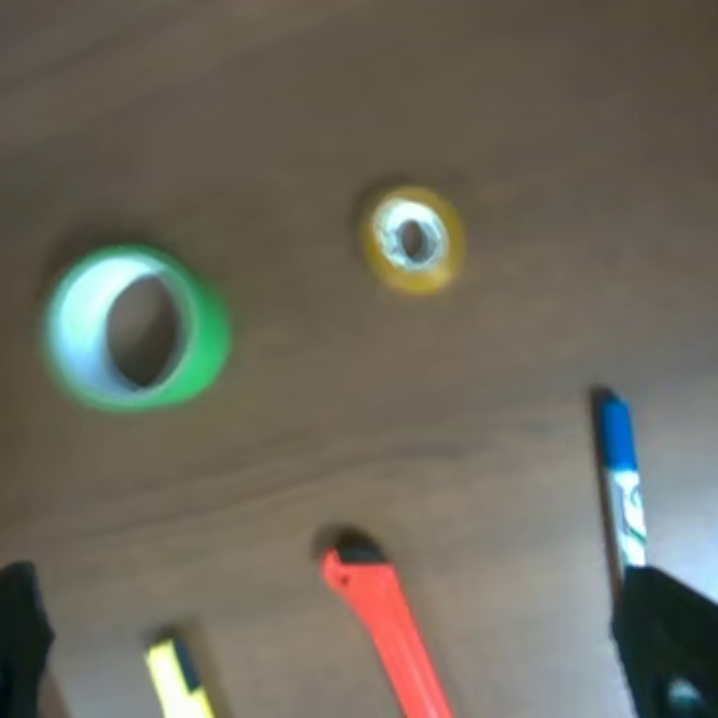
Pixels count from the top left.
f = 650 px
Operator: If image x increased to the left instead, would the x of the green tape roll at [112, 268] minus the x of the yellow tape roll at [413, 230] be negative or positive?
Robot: positive
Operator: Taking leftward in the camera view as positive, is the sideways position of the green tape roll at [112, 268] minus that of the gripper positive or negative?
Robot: positive
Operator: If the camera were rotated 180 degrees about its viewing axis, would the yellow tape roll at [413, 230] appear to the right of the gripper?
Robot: no
